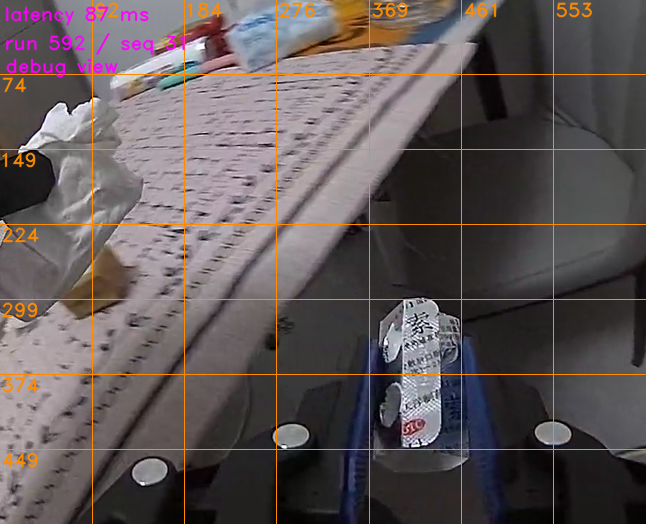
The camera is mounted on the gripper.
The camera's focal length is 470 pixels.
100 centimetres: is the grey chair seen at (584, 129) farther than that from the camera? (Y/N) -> N
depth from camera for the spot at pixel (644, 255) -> 55.3 centimetres
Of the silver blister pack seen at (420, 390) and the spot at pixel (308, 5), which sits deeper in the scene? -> The spot at pixel (308, 5)
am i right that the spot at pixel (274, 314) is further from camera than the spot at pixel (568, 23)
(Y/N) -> N
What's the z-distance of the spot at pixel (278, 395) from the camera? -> 113.9 centimetres
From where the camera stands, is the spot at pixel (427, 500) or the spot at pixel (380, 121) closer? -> The spot at pixel (380, 121)
